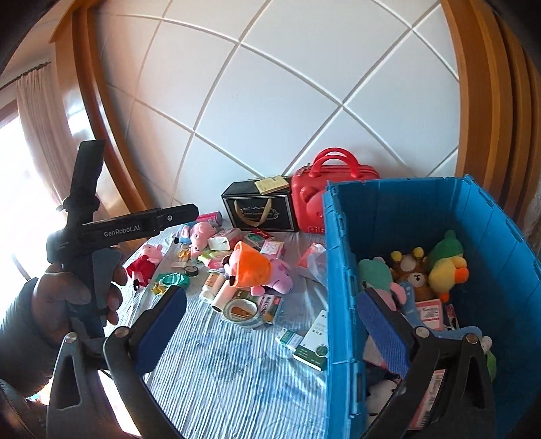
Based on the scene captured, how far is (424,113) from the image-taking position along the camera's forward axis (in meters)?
0.489

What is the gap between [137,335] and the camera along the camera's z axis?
7.0 centimetres

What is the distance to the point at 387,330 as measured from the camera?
79mm

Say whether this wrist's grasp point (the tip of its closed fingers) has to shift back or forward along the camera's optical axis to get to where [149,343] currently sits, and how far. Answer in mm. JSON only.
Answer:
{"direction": "back", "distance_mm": 56}

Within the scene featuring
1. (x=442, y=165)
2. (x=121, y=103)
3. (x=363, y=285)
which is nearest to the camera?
(x=363, y=285)

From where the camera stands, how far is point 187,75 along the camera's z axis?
62.2 cm

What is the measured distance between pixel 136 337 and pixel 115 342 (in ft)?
0.036

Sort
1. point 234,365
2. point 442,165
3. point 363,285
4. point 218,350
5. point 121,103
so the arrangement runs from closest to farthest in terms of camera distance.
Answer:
point 363,285
point 234,365
point 218,350
point 442,165
point 121,103

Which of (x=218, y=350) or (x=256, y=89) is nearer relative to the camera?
(x=218, y=350)

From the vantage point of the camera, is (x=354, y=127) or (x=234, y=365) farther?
(x=354, y=127)

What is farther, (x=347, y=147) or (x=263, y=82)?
(x=347, y=147)

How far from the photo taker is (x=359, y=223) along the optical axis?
1.603 feet

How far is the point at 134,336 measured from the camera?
69mm

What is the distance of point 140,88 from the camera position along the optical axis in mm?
683

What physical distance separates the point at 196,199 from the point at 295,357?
884mm

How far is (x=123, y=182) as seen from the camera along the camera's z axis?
3.098 feet

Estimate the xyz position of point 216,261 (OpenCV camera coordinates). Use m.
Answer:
(-0.175, 0.108, 0.665)

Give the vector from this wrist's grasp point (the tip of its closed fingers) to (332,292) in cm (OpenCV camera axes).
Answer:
(8.1, 4.8, 12.6)

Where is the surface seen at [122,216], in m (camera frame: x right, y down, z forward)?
(-0.121, -0.009, 0.139)

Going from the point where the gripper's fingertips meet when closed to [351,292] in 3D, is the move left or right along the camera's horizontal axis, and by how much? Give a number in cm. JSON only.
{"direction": "right", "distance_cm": 9.3}

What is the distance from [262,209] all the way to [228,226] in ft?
0.783

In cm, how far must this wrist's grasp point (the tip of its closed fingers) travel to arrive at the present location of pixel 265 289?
51.3

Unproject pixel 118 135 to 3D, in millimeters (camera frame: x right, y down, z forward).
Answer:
(-801, -491, 801)

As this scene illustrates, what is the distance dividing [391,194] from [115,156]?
1.229 metres

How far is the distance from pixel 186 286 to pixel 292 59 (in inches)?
34.50

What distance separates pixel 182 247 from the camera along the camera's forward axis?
843mm

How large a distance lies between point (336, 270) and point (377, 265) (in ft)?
0.597
